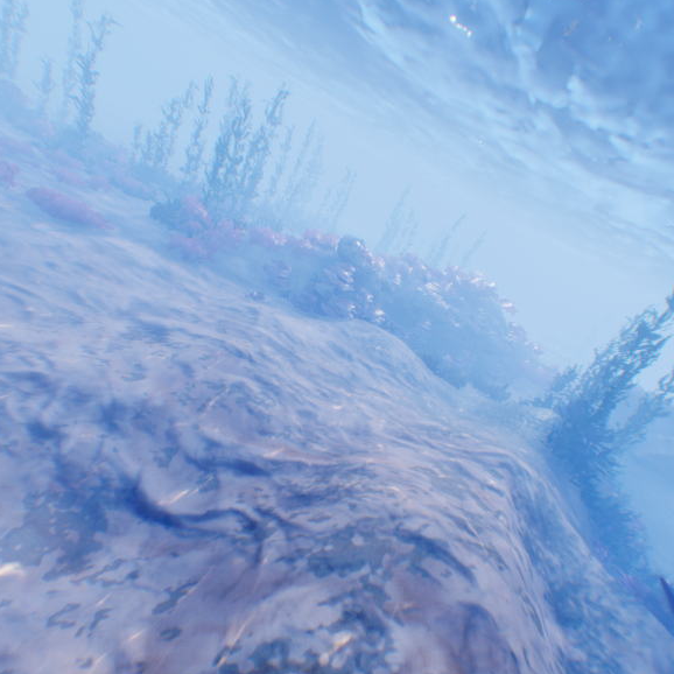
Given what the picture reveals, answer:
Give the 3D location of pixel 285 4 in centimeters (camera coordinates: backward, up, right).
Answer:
(-2190, 1926, -297)

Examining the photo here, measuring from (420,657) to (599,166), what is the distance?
24337 mm

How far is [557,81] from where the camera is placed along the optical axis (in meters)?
14.0

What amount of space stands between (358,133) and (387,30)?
46.9 metres

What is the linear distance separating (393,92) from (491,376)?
21.6m

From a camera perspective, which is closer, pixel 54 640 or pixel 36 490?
pixel 54 640

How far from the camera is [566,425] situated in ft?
42.2

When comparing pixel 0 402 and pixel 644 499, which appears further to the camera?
pixel 644 499

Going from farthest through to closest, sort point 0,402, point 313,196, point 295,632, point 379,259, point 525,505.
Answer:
point 313,196 → point 379,259 → point 525,505 → point 0,402 → point 295,632

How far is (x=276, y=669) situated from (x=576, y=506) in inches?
424

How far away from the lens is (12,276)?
9997 millimetres

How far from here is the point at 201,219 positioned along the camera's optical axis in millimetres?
18022

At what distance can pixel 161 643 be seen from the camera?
3.68 m

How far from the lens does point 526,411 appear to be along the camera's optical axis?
14282 millimetres

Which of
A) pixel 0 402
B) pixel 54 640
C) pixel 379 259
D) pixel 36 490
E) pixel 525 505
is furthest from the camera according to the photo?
pixel 379 259

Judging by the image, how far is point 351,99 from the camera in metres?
37.9

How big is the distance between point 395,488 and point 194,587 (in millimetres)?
2758

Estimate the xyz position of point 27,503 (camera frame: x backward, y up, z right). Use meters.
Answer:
(-5.05, -2.21, -4.09)

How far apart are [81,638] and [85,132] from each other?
78.8ft

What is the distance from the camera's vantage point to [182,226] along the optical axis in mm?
17997

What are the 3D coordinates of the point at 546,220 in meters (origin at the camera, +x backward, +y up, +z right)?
(-45.28, 14.23, 25.79)

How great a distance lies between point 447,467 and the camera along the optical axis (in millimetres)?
6963

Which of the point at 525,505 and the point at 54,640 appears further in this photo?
the point at 525,505
